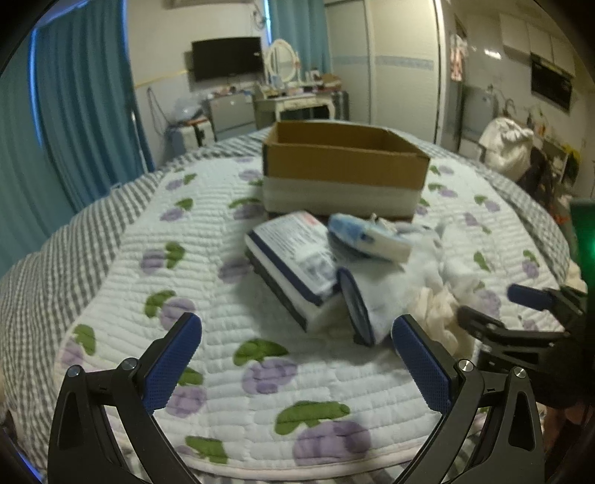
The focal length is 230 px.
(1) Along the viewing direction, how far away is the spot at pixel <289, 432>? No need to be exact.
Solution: From the viewpoint of this photo, the spot at pixel <289, 432> is 12 cm away.
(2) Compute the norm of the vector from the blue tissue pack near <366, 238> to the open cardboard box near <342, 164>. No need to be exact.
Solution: The blue tissue pack near <366, 238> and the open cardboard box near <342, 164> are 12 cm apart.
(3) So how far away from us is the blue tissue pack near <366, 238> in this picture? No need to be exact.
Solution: Relative to the camera, the blue tissue pack near <366, 238> sits at a depth of 16 cm.
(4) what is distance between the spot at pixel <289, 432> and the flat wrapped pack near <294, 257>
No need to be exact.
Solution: As the crow flies, the spot at pixel <289, 432> to the flat wrapped pack near <294, 257> is 14 cm.
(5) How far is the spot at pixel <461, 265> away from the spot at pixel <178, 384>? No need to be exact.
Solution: A string stretched from the spot at pixel <461, 265> to the spot at pixel <178, 384> would measure 32 cm.
